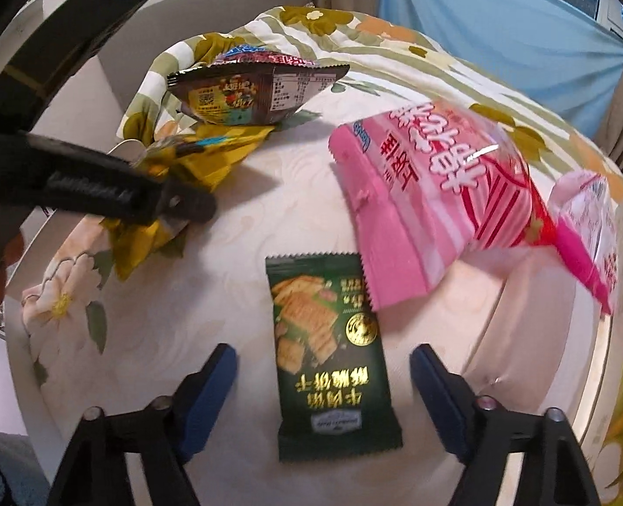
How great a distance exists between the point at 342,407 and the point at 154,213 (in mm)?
105

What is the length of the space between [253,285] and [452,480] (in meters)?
0.135

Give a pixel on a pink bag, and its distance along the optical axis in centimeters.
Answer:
(430,190), 8.5 centimeters

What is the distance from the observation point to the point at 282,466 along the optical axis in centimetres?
8.4

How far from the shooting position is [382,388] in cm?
9.7

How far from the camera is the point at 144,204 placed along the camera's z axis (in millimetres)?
80

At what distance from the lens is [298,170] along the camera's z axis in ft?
0.570

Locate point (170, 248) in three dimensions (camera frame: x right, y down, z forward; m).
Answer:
(-0.087, -0.004, 0.150)

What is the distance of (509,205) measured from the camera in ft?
0.272

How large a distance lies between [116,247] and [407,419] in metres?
0.155

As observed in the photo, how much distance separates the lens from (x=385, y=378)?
0.099 metres

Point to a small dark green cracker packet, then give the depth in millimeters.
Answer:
(326, 342), 108 millimeters

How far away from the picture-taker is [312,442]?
0.088 m

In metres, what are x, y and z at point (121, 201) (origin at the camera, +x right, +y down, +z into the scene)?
(-0.062, -0.018, 0.071)

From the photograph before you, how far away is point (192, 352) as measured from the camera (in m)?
0.115

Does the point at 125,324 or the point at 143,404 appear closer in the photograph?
the point at 143,404

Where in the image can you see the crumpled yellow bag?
(217, 155)

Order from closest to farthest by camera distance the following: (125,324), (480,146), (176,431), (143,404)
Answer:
1. (176,431)
2. (480,146)
3. (143,404)
4. (125,324)

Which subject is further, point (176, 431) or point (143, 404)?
point (143, 404)
